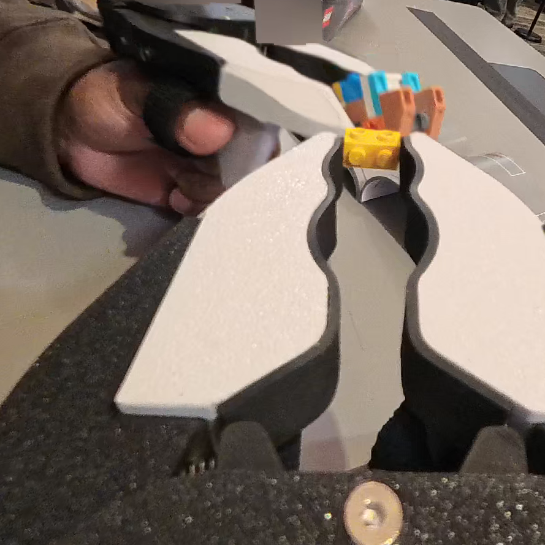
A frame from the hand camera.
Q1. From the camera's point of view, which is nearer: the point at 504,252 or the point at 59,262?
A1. The point at 504,252

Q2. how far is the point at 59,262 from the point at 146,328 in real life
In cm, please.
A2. 20.9 cm

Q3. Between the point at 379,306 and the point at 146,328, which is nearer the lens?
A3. The point at 146,328

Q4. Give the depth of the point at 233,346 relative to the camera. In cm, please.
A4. 7.7 cm

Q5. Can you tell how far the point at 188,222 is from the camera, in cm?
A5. 9.9 cm

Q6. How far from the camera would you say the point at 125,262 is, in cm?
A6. 27.9 cm

